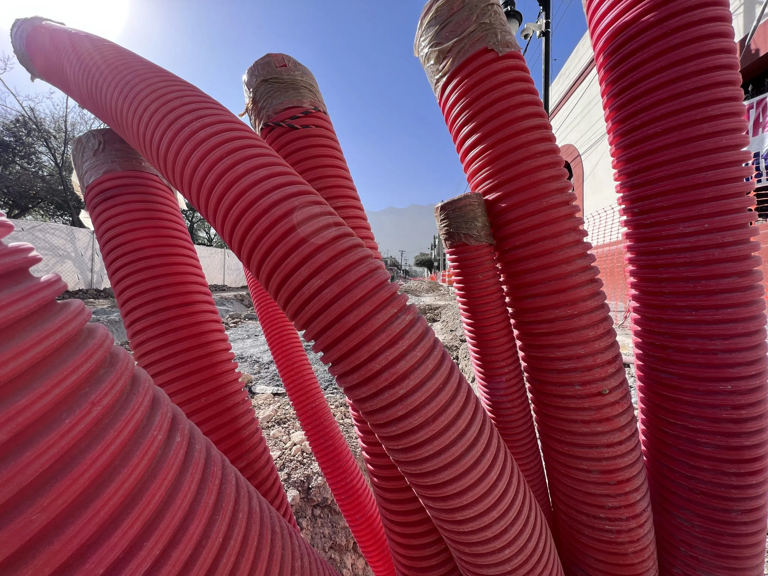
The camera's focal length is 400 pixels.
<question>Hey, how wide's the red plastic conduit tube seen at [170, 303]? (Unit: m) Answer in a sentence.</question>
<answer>Side to side, the width of the red plastic conduit tube seen at [170, 303] is about 0.160 m.</answer>
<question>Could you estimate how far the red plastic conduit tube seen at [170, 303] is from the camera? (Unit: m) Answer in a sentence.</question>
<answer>The red plastic conduit tube seen at [170, 303] appears at a camera distance of 0.713 m.</answer>
